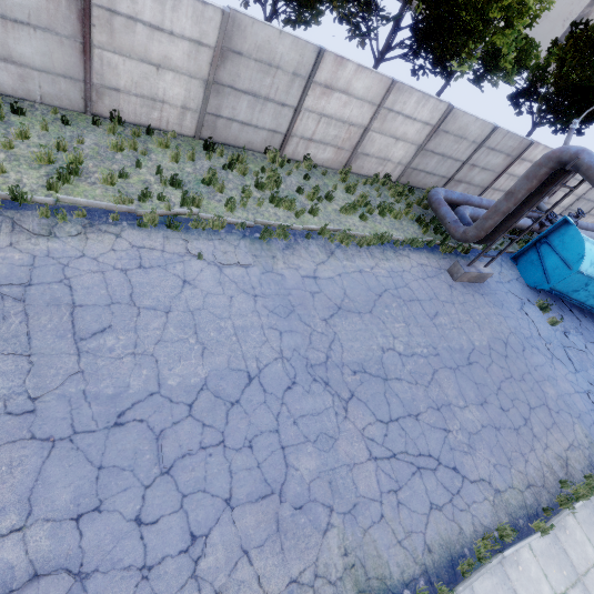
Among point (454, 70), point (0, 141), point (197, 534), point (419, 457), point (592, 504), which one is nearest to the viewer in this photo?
point (197, 534)

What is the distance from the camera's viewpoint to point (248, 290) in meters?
8.57

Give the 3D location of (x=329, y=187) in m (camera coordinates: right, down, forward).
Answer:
(1.24, -4.10, 13.09)

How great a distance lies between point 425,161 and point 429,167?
1.50 feet

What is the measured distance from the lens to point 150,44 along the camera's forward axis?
903 cm

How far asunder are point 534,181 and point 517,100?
16470 millimetres

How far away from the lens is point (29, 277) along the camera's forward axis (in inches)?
267

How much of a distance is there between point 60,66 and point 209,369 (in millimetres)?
8477

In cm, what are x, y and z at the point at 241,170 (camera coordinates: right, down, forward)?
(-170, -399, 1121)

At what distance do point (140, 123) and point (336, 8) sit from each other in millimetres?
8195

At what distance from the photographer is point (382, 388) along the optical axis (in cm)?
836

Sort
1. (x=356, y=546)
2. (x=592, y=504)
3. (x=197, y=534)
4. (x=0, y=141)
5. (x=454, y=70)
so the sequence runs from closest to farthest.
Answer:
(x=197, y=534)
(x=356, y=546)
(x=0, y=141)
(x=592, y=504)
(x=454, y=70)

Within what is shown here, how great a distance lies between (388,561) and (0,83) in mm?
13480

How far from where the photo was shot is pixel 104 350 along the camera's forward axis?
650 centimetres

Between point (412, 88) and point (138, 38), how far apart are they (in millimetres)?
8603

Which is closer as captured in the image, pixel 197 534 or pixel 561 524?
pixel 197 534

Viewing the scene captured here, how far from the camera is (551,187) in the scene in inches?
420

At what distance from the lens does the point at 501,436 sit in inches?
350

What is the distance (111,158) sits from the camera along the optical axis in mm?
9471

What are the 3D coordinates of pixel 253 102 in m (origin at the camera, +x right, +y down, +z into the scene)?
(-1.31, -6.06, 11.04)

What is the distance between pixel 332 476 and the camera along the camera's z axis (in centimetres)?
665

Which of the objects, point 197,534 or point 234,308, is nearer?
point 197,534

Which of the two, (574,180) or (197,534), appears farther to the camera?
(574,180)
